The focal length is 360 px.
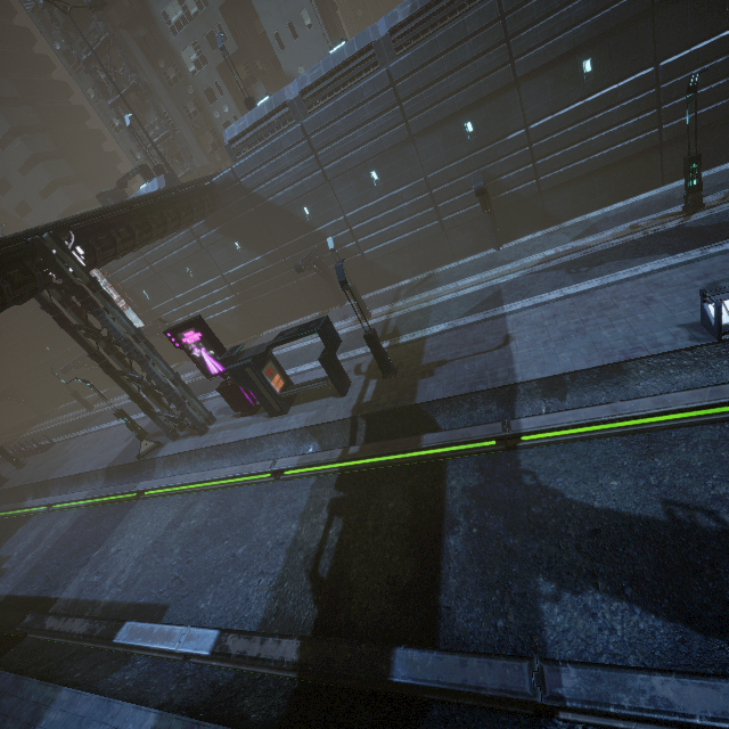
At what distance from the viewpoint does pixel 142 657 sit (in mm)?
11914

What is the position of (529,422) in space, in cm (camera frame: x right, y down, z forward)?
(533, 186, 1180)

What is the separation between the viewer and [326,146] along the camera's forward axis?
76.5 ft

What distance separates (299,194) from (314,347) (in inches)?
425

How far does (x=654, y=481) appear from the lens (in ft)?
30.8

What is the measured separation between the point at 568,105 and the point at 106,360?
28.6 metres

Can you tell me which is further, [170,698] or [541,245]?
[541,245]

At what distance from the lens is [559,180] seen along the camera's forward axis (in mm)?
21438

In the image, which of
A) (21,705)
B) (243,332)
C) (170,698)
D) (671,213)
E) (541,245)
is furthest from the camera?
(243,332)

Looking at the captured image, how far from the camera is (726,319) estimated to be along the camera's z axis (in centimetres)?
1065

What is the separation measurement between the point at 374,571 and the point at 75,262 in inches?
734

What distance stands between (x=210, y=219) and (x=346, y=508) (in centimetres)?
2451

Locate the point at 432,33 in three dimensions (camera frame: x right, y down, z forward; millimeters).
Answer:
(3655, -17844, 19656)

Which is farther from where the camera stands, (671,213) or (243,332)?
(243,332)

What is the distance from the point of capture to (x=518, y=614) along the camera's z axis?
8391 mm

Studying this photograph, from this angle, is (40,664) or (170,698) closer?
(170,698)

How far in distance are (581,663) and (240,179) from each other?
1161 inches

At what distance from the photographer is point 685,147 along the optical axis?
19.5 metres

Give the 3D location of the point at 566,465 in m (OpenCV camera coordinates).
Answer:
(6.01, 2.99, 10.83)

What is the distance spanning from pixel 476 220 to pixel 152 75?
35157 millimetres

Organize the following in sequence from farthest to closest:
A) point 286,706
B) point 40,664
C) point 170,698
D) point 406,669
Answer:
point 40,664 > point 170,698 > point 286,706 > point 406,669

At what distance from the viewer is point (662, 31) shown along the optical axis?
17297mm

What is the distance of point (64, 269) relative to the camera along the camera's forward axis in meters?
16.5
